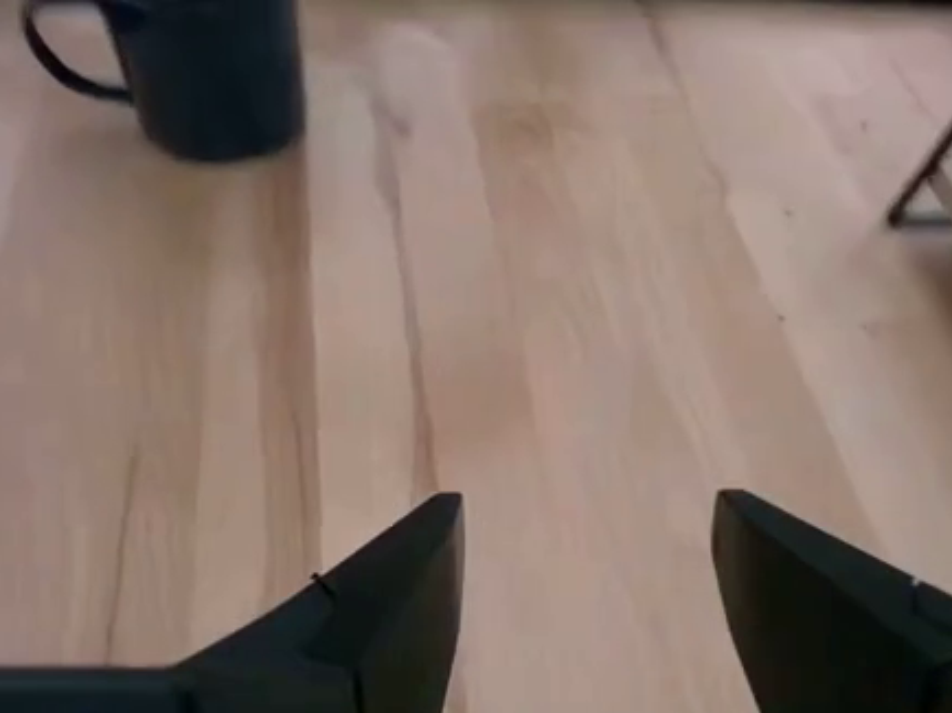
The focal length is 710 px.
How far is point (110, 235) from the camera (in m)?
0.34
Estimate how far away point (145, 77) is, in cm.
32.8
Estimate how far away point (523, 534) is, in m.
0.29
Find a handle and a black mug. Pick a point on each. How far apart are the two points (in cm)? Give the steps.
Handle: pixel (80, 84), depth ≈ 35.2 cm
Black mug: pixel (205, 51), depth ≈ 31.2 cm
Offset in the image plane ≈ 8.1 cm
Depth offset = 35.2 - 31.2 = 4.0 cm
Straight-line distance = √(offset in the image plane² + depth offset²) = √(8.1² + 4.0²) = 9.0 cm
